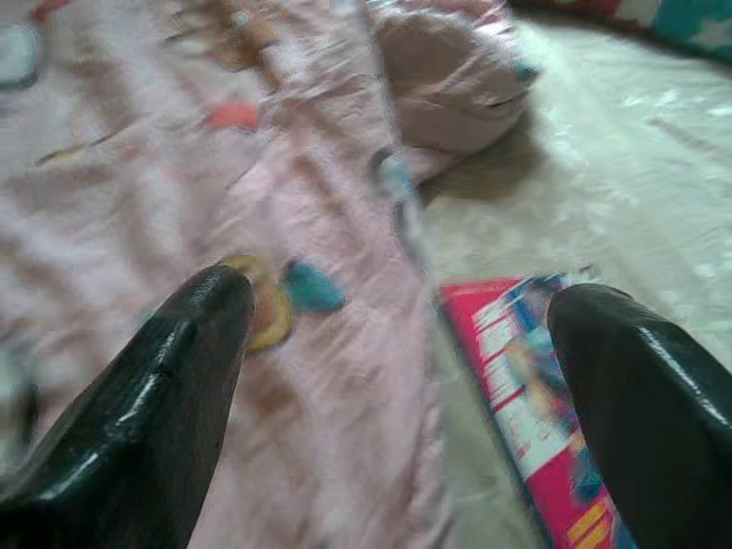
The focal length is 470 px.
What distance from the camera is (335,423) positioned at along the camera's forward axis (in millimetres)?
257

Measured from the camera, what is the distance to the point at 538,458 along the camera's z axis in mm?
279

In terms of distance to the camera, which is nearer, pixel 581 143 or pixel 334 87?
pixel 334 87

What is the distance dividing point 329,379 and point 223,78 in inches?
17.15

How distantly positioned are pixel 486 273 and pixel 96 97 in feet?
1.401

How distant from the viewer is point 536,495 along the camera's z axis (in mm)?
263

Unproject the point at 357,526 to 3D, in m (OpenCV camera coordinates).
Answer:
(-0.005, 0.125, 0.224)

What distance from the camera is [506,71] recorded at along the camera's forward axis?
0.478m

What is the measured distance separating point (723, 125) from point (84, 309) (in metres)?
0.835

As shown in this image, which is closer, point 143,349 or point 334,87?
point 143,349

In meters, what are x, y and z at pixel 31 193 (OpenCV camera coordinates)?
(-0.249, -0.059, 0.336)

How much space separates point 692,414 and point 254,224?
306mm

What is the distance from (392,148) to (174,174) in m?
0.177

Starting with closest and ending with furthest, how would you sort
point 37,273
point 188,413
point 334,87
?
point 188,413 < point 37,273 < point 334,87

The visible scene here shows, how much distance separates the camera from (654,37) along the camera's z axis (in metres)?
0.838

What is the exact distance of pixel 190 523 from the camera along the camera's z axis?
0.071m

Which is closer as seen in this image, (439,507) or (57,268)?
(439,507)

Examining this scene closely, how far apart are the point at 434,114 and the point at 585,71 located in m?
0.427

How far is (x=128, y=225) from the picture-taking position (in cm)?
32.6

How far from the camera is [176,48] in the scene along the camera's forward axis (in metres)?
0.583

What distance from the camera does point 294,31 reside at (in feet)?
2.150

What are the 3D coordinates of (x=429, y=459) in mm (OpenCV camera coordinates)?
(33, 99, 243)

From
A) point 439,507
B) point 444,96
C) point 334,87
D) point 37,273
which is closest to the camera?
point 439,507
